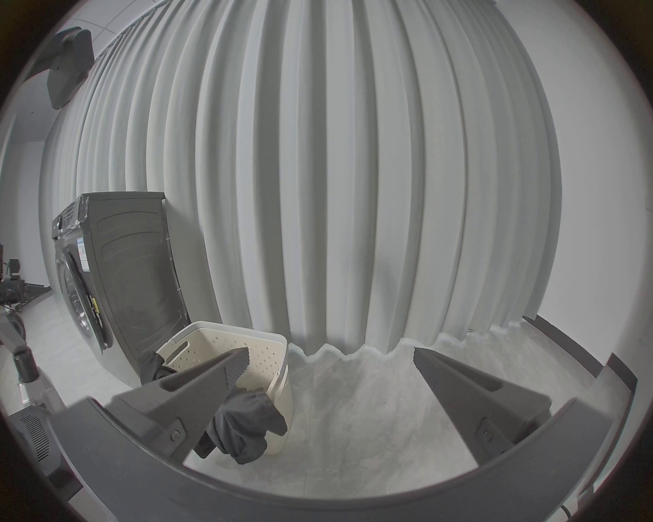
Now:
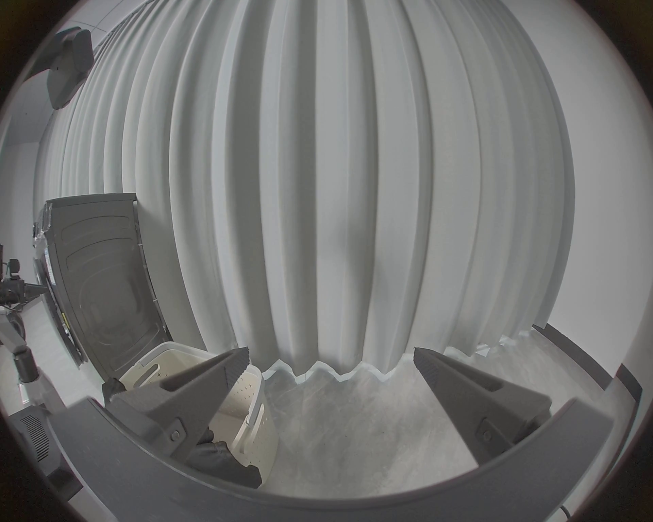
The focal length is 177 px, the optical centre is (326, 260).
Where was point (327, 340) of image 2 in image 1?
[334, 324]
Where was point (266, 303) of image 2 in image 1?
[283, 290]
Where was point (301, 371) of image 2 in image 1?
[311, 352]
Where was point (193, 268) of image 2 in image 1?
[218, 259]
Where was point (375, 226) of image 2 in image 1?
[375, 224]
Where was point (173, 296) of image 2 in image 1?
[196, 285]
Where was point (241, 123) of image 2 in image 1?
[265, 136]
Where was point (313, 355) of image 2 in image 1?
[322, 337]
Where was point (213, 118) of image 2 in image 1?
[236, 129]
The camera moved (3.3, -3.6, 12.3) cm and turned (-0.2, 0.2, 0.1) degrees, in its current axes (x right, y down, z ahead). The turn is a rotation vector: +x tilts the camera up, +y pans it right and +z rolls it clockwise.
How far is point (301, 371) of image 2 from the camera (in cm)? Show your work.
Match in image 1: (311, 352)
Lens distortion: too large to triangulate
Depth ≈ 68.5 cm
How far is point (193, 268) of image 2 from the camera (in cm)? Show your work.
Match in image 1: (218, 259)
Lens distortion: too large to triangulate
Depth ≈ 57.2 cm
